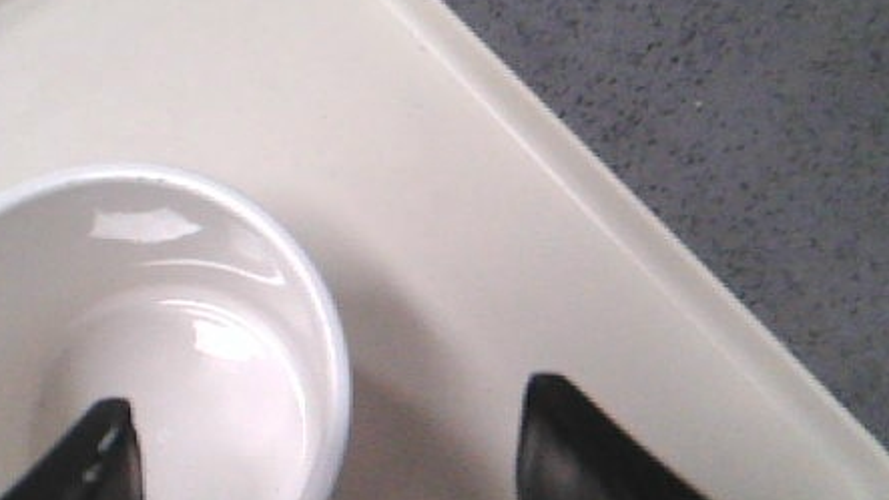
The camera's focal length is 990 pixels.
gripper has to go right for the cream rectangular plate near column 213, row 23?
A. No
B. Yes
A

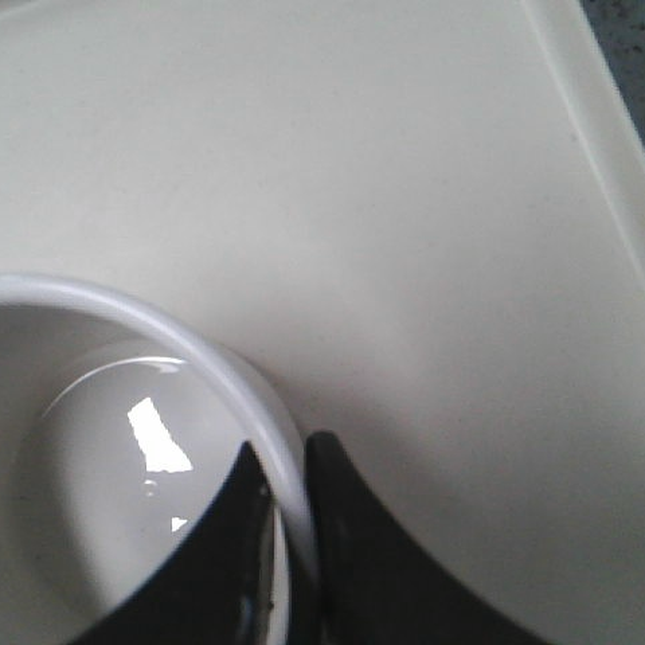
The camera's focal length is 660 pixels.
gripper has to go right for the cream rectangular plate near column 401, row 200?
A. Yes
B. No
A

